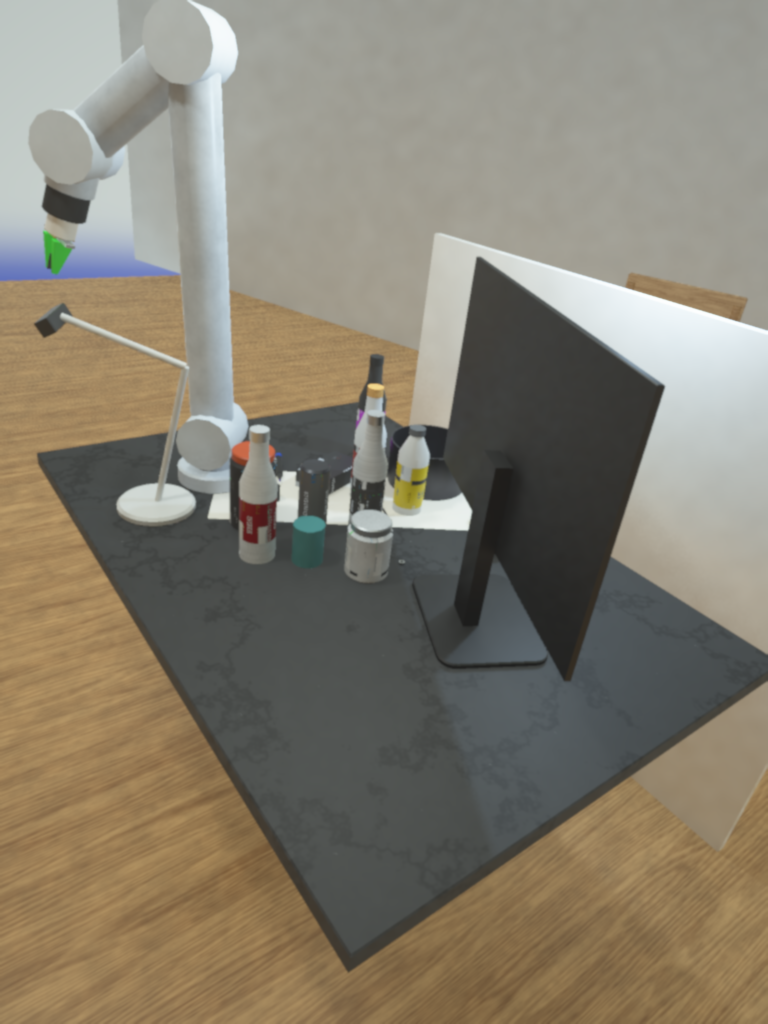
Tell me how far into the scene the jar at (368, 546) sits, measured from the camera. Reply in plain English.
The estimated depth of the jar at (368, 546) from the camera is 1109 mm.
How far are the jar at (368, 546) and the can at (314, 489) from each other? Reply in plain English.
Taking depth into account, the jar at (368, 546) and the can at (314, 489) are 162 mm apart.
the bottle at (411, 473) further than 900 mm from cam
yes
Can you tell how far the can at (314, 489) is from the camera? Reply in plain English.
The can at (314, 489) has a depth from the camera of 1202 mm.
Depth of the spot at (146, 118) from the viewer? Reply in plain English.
The spot at (146, 118) sits 1094 mm from the camera.
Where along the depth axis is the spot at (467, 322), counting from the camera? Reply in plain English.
The range from the camera to the spot at (467, 322) is 1136 mm.
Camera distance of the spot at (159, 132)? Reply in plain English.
Seen from the camera, the spot at (159, 132) lies at a depth of 5074 mm.
